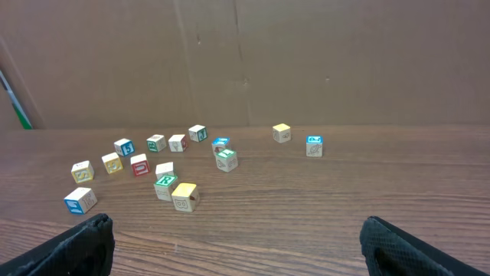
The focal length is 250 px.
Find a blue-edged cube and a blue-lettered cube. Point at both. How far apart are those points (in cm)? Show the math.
Blue-edged cube: pixel (222, 141), depth ≈ 51.8 cm
Blue-lettered cube: pixel (314, 140), depth ≈ 47.6 cm
Gap across the image ≈ 17.9 cm
Depth gap = 51.8 − 47.6 = 4.2 cm
Distance = √(gap across the image² + depth gap²) = √(17.9² + 4.2²) = 18.4 cm
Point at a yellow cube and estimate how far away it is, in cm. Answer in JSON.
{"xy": [111, 159], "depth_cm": 50.7}
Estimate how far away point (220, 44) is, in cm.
58.3
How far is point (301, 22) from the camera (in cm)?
51.8
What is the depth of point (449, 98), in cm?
51.2
